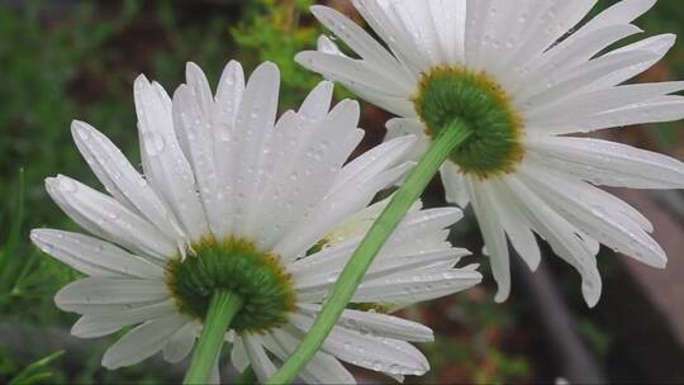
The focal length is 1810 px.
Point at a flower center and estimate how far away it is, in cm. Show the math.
Position in the image: (234, 279)
Edge pixels: (167, 266), (294, 299)
Size in pixels = sqrt((294 - 167)**2 + (299 - 266)**2) = 131 px
True size ~ 2.0 cm
Depth = focal length * true size / size in pixels = 1810 * 2.0 / 131 = 27.6 cm
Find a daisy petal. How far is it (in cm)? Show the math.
Position in the image: (252, 141)
Edge pixels: (237, 234), (266, 62)
Size in pixels = sqrt((266 - 237)**2 + (234 - 62)**2) = 174 px
True size ~ 2.5 cm
Depth = focal length * true size / size in pixels = 1810 * 2.5 / 174 = 26.0 cm
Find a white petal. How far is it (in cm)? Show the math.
Position in the image: (380, 269)
Edge pixels: (293, 275), (469, 253)
Size in pixels = sqrt((469 - 293)**2 + (275 - 253)**2) = 177 px
True size ~ 2.6 cm
Depth = focal length * true size / size in pixels = 1810 * 2.6 / 177 = 26.6 cm
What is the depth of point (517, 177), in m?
0.293
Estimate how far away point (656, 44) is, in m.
0.281
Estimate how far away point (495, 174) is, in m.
0.297
